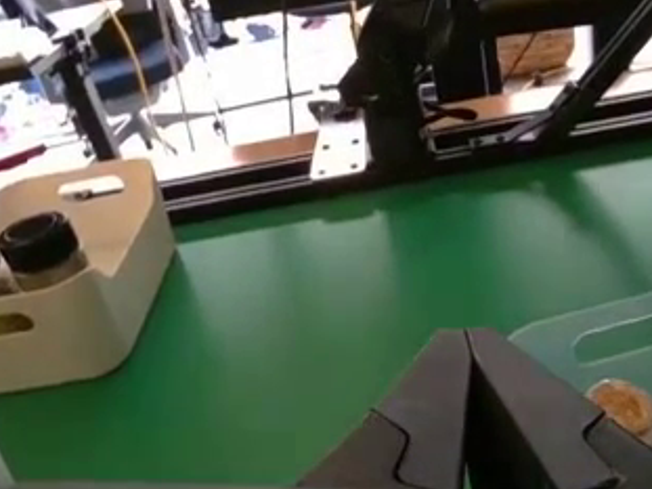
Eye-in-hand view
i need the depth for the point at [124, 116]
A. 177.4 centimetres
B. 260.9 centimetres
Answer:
B.
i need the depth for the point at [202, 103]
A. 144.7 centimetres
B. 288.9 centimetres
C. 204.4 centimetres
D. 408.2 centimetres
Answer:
B.
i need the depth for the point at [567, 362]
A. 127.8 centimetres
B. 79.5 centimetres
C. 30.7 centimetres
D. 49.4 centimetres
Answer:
C.
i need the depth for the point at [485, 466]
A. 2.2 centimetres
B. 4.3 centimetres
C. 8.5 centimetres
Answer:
C.
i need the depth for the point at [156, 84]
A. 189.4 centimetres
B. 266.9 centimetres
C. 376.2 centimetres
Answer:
B.
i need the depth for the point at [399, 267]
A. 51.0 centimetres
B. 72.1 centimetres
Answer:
A.
